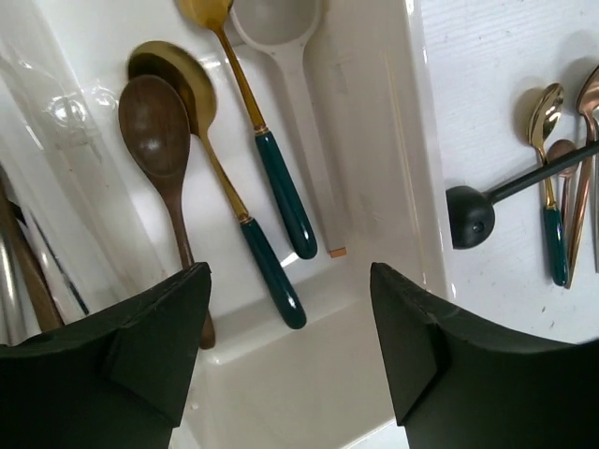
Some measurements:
The real width of the teal handle at <300, 233> is roughly 0.5 inches.
The true length of the teal handle at <300, 233>, not its pixel size, is 3.2 inches.
